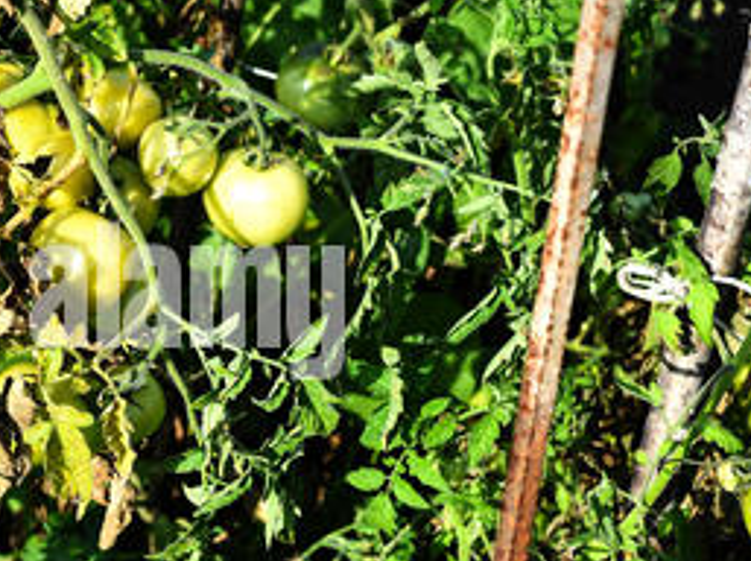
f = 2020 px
- Looking at this picture, how long is the green tomato at (48, 147)? Reply in plain English.
- The maximum extent of the green tomato at (48, 147) is roughly 6.4 centimetres.
